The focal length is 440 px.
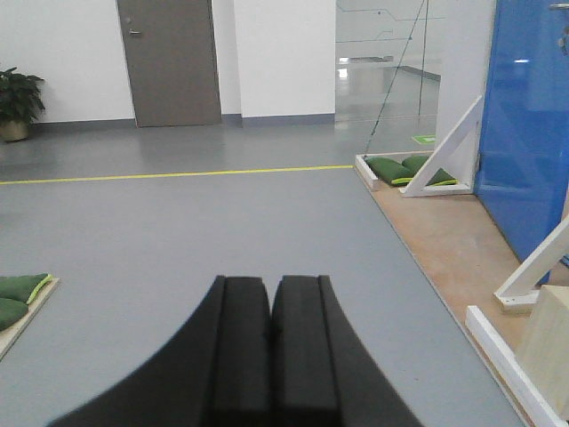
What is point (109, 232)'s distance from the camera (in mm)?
2307

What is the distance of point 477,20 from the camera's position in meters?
2.337

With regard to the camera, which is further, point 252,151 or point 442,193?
point 252,151

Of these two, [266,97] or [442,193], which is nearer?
[442,193]

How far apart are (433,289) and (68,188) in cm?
243.9

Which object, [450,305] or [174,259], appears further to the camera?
[174,259]

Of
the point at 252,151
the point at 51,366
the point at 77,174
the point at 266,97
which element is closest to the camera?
the point at 51,366

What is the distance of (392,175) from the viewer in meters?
2.685

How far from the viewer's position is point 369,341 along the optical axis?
143.5 centimetres

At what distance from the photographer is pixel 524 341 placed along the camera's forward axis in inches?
46.10

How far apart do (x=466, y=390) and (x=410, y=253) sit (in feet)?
2.561

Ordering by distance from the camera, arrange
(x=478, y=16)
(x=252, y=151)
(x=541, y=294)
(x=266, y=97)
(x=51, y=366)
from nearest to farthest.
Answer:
1. (x=541, y=294)
2. (x=51, y=366)
3. (x=478, y=16)
4. (x=252, y=151)
5. (x=266, y=97)

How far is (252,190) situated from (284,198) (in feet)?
0.828

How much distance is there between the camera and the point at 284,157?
342.8cm

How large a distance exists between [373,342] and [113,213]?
1.714 meters

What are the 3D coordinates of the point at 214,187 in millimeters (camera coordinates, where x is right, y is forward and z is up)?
(-384, 2866, 47)

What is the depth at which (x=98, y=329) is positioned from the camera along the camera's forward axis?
1561mm

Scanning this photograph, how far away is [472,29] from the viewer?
2.402 metres

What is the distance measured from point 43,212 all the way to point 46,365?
145.0 centimetres

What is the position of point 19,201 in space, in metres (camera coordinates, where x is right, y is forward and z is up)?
(-1.615, 2.814, -0.044)

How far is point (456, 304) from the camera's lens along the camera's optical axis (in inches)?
62.12

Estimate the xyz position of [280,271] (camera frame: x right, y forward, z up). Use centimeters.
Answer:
(3.0, 184.0, -32.4)

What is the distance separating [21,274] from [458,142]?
226.2 centimetres
